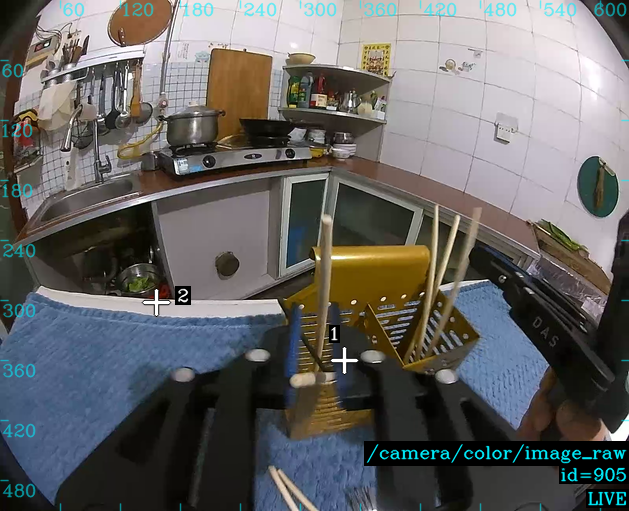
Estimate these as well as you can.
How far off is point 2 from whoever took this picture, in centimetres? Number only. 31.4
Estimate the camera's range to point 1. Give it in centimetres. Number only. 7.9
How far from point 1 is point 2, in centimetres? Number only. 34.9
